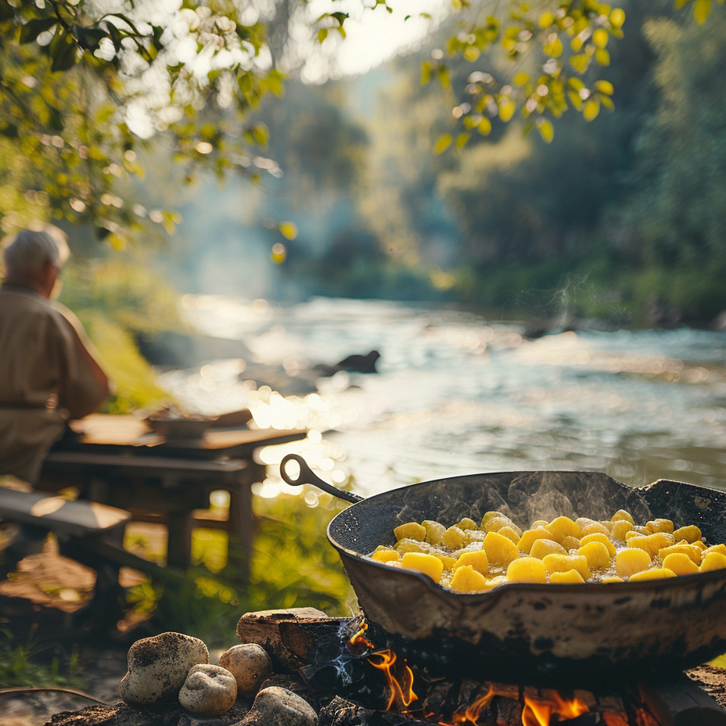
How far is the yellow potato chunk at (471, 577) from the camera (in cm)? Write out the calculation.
Edge pixels: (450, 584), (486, 584)
Actual size: about 9.8 cm
Size in the image = 486 - 450 = 36 px
Focal length: about 680 px
Depth = focal length * actual size / size in the image = 680 * 9.8 / 36 = 185.1 cm
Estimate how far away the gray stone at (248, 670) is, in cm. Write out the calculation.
Edge pixels: (224, 652), (254, 696)
Actual size: about 18.6 cm
Size in the image = sqrt((254 - 224)^2 + (696 - 652)^2) = 53 px
Depth = focal length * actual size / size in the image = 680 * 18.6 / 53 = 238.6 cm
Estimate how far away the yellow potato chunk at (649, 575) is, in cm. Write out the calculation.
Edge pixels: (628, 579), (676, 573)
Actual size: about 12.3 cm
Size in the image = sqrt((676 - 628)^2 + (579 - 573)^2) = 48 px
Depth = focal length * actual size / size in the image = 680 * 12.3 / 48 = 174.2 cm
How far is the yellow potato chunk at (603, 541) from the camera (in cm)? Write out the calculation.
Edge pixels: (579, 539), (616, 553)
Actual size: about 11.9 cm
Size in the image = sqrt((616 - 579)^2 + (553 - 539)^2) = 40 px
Depth = focal length * actual size / size in the image = 680 * 11.9 / 40 = 202.3 cm
